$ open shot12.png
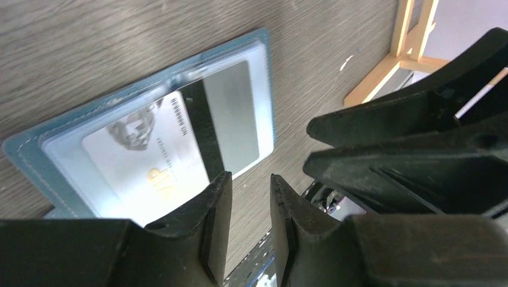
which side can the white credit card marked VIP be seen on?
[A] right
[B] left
[B] left
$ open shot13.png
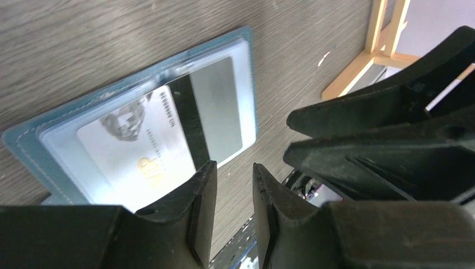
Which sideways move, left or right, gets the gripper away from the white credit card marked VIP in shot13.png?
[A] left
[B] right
[B] right
